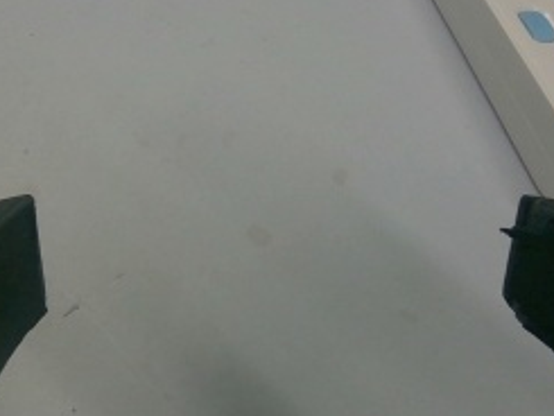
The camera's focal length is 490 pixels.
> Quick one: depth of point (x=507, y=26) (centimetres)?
21.1 centimetres
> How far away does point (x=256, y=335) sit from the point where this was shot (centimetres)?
16.5 centimetres
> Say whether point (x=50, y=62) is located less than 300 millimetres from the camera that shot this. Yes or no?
Yes
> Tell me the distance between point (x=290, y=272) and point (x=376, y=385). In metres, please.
0.045 metres
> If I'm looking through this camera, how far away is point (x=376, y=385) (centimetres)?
16.4 centimetres
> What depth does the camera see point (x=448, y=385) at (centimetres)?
16.7 centimetres
